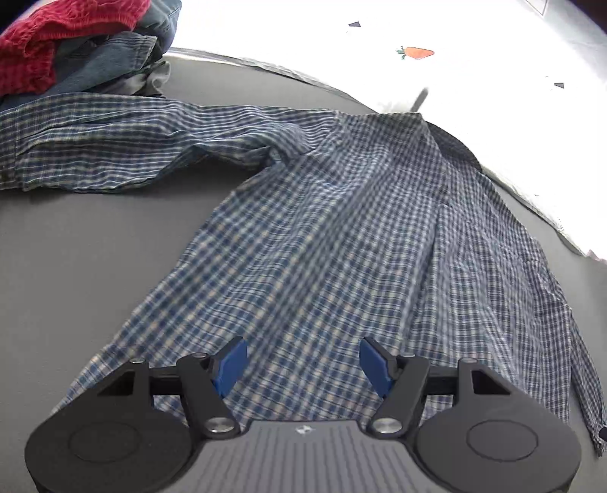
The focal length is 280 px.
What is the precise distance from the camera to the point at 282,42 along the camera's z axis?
40.9 centimetres

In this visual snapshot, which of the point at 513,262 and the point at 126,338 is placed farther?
the point at 513,262

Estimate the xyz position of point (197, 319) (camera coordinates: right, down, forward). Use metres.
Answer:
(-0.080, 0.034, 0.206)

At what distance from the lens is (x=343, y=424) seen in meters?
0.061

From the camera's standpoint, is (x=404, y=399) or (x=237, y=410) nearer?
(x=404, y=399)

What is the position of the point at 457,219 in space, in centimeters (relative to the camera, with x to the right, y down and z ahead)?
(21.9, -7.9, 35.5)

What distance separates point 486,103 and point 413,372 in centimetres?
56.3

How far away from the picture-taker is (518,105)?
0.349m

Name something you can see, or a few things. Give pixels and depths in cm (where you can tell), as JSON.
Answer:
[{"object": "grey table", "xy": [76, 266], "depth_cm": 19.7}, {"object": "red garment", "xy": [46, 46]}, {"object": "white curtain", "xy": [455, 76], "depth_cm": 36.6}]

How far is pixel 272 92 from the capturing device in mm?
412

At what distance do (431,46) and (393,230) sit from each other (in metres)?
0.370

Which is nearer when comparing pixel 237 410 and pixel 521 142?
pixel 237 410

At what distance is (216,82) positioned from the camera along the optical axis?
1.287 feet

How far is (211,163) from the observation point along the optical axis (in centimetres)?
29.1

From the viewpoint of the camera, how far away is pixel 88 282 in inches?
7.69

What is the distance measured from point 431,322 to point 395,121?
0.304 metres

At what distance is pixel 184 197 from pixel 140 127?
0.347 ft

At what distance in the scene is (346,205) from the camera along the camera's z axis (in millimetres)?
284
